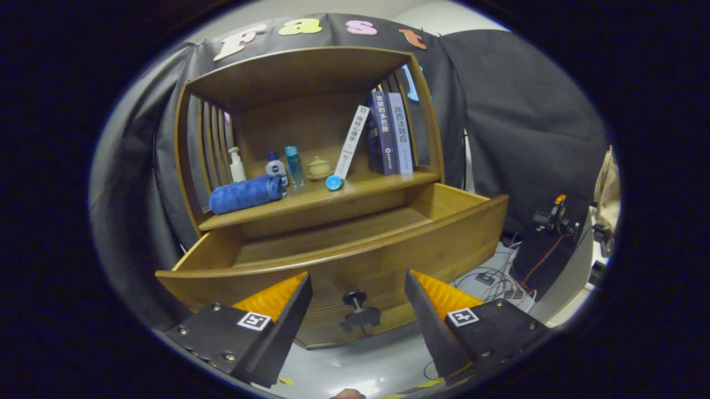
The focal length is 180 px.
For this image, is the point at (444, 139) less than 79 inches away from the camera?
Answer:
Yes
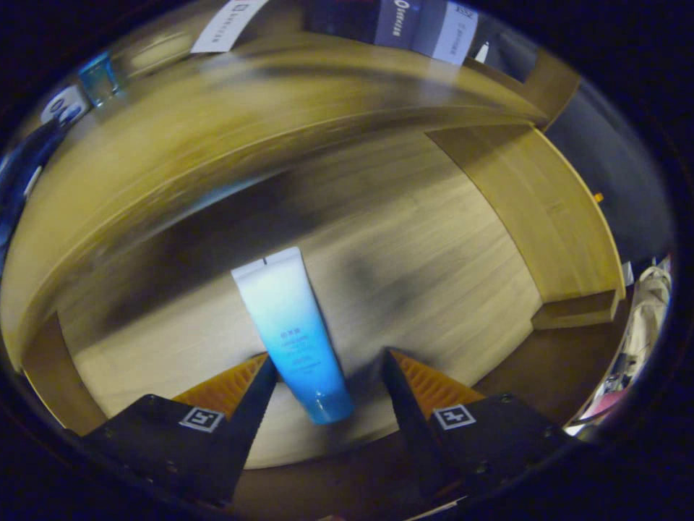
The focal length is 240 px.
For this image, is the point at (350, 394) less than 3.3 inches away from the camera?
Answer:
No
